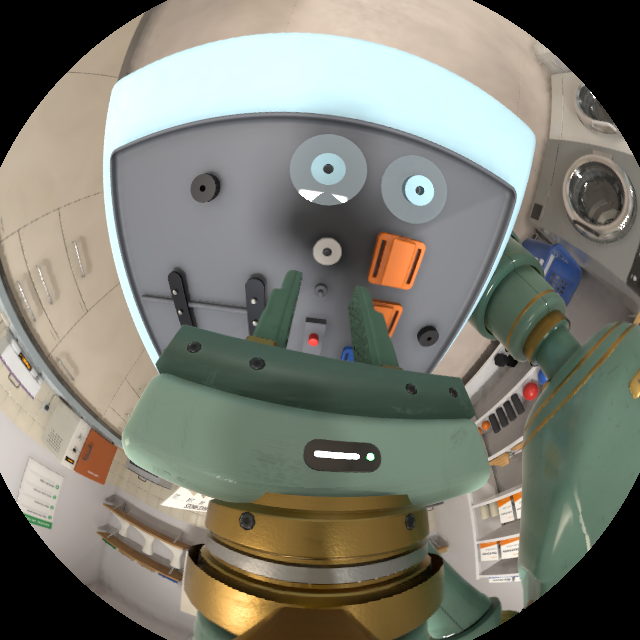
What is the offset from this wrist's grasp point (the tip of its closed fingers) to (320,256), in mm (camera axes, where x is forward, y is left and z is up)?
(41, 4, 38)

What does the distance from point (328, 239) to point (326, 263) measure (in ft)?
0.078

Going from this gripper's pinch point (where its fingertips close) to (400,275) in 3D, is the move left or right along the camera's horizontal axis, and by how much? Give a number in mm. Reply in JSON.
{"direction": "right", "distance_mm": 75}

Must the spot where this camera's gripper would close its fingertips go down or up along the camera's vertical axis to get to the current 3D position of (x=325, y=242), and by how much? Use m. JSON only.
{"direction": "up", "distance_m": 0.048}

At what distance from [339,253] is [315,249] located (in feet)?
0.073

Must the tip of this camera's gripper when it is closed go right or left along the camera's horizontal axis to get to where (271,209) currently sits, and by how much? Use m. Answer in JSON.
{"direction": "left", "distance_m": 0.049}

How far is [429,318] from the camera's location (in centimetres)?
24.3

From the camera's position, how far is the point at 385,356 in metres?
0.094

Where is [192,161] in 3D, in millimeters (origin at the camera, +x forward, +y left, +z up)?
(139, 123, 152)

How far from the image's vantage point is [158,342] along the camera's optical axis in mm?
292

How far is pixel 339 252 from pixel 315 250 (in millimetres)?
22

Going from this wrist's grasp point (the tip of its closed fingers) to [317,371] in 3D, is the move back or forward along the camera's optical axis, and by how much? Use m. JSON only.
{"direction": "back", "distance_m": 0.089}

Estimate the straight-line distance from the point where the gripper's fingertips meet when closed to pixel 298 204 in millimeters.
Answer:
88

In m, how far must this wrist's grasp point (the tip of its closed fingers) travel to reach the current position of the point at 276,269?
0.085

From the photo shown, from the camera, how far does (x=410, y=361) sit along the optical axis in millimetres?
292

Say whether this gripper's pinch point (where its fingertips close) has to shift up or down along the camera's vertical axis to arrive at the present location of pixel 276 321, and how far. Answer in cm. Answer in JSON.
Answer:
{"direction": "down", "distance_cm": 2.2}

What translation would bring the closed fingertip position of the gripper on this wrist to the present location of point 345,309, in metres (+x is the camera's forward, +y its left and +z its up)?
(0.089, -0.024, -0.009)

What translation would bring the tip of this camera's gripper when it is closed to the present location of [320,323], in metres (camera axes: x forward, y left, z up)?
(0.091, 0.004, -0.025)

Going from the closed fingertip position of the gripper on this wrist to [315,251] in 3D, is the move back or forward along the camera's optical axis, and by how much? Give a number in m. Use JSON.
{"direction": "forward", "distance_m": 0.038}

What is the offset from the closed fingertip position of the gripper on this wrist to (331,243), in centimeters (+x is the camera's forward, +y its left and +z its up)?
(3.2, -0.6, 4.8)
